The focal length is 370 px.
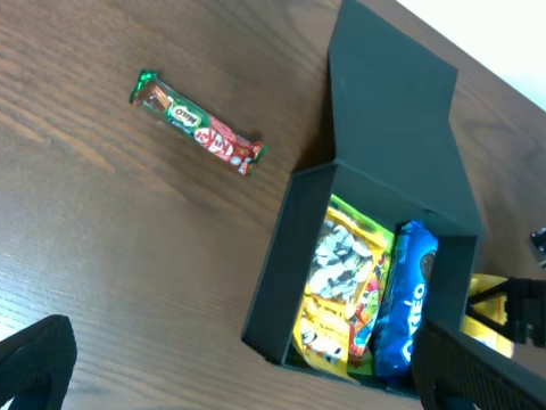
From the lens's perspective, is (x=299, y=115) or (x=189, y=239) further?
(x=299, y=115)

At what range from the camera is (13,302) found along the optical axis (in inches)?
11.11

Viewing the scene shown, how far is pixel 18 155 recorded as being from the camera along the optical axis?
0.955ft

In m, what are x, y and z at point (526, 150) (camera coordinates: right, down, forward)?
(0.384, -0.082, 0.594)

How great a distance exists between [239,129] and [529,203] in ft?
1.560

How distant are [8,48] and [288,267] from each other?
30.9 centimetres

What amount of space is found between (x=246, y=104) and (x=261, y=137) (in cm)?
3.8

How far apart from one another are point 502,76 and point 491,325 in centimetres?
37.5

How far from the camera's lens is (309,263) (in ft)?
1.041

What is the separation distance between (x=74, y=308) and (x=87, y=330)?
0.023 meters

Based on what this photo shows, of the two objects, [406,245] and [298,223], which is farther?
[406,245]

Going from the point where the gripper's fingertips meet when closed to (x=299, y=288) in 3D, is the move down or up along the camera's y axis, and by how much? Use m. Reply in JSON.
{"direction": "down", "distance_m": 0.037}

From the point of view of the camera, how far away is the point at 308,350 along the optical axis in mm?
338

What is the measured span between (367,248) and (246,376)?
0.586 feet

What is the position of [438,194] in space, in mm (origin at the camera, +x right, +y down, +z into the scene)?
(171, -11, 399)

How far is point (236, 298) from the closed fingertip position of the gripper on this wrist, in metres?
0.282

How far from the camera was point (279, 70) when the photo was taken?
0.409 m

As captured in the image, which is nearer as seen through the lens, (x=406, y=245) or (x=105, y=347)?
(x=105, y=347)

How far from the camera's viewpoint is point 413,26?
0.507 meters

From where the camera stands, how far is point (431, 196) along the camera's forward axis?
1.281 feet

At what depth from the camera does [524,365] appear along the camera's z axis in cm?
55.8

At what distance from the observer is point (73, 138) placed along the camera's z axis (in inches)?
12.24

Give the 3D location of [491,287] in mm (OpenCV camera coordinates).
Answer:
(245, 93, 436)

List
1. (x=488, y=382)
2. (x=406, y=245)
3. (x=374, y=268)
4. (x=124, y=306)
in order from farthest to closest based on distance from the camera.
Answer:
1. (x=406, y=245)
2. (x=374, y=268)
3. (x=124, y=306)
4. (x=488, y=382)

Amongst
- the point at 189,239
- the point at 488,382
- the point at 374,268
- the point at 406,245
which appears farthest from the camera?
the point at 406,245

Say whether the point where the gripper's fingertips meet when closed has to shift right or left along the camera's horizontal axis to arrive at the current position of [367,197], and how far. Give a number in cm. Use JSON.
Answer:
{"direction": "right", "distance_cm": 10.4}

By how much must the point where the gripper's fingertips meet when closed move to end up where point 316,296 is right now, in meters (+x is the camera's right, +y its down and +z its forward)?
(0.049, 0.051, 0.250)
